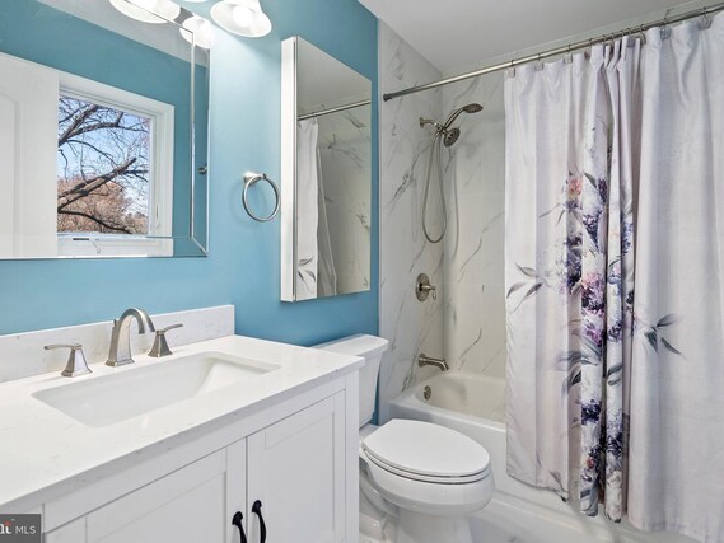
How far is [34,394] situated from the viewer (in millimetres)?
831

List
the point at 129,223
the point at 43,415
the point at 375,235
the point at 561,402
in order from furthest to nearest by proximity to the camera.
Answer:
the point at 375,235 > the point at 561,402 > the point at 129,223 > the point at 43,415

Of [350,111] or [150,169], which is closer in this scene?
[150,169]

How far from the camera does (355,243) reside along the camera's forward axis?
1.89m

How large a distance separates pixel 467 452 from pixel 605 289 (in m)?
0.84

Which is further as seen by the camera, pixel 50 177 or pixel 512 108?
pixel 512 108

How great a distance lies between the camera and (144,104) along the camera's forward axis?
1146 mm

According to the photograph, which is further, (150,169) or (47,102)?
(150,169)

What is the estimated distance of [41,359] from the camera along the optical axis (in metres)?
0.94

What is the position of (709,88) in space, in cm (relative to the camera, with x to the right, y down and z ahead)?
(124, -65, 148)

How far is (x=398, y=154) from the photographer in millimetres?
2259

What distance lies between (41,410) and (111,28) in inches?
37.0

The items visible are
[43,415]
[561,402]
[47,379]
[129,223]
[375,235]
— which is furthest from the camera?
[375,235]

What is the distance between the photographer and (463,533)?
1.55 metres

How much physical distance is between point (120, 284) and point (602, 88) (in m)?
1.88

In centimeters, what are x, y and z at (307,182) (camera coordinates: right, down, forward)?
(-21, -35, 161)

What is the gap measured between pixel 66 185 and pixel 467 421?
1837 mm

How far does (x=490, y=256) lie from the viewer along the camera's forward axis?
2.57 m

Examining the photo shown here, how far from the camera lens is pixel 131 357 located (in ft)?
3.45

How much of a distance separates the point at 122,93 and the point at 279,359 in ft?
2.70

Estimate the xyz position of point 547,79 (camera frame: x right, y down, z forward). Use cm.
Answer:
(81, -84, 181)

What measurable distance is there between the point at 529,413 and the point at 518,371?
0.61 ft

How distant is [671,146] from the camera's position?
61.1 inches
